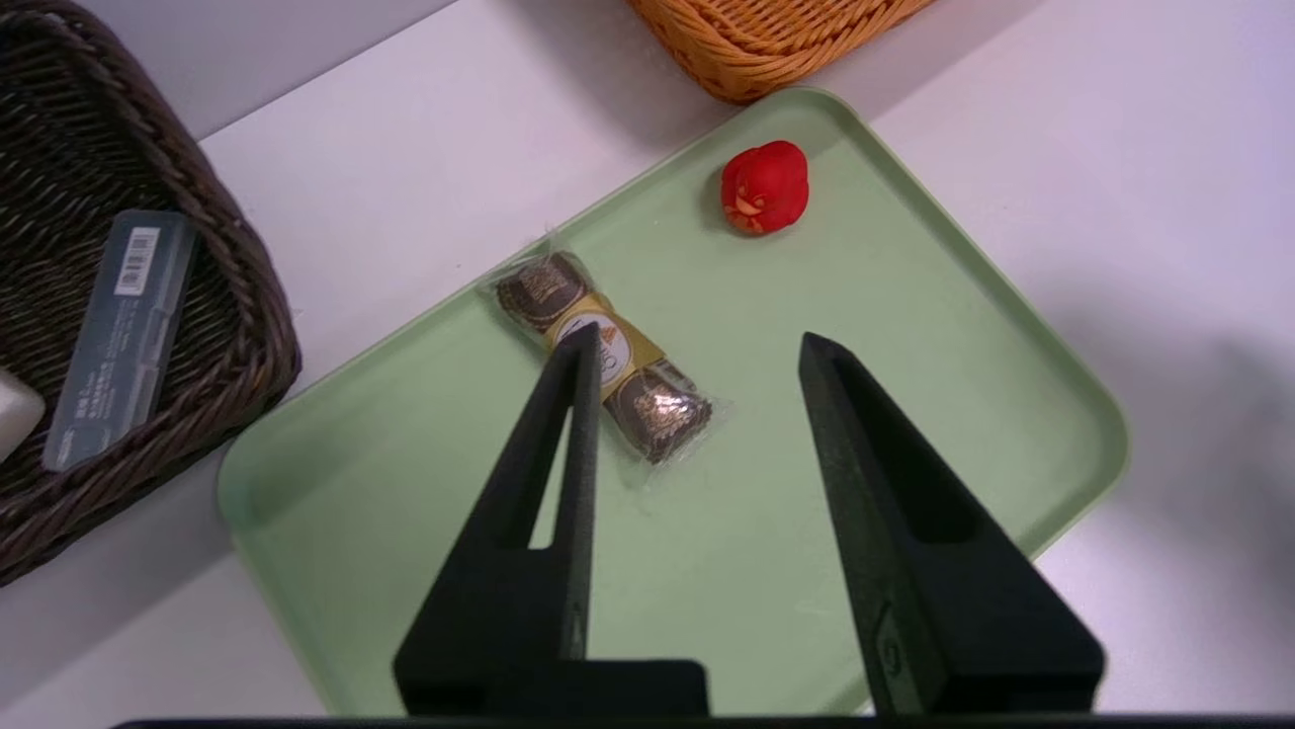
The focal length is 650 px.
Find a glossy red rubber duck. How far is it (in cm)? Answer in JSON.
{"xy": [766, 173], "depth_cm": 32.5}
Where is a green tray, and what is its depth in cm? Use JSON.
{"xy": [352, 474], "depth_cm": 31.4}
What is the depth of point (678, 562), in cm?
30.7
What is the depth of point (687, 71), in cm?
37.4
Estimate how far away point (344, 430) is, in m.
0.320
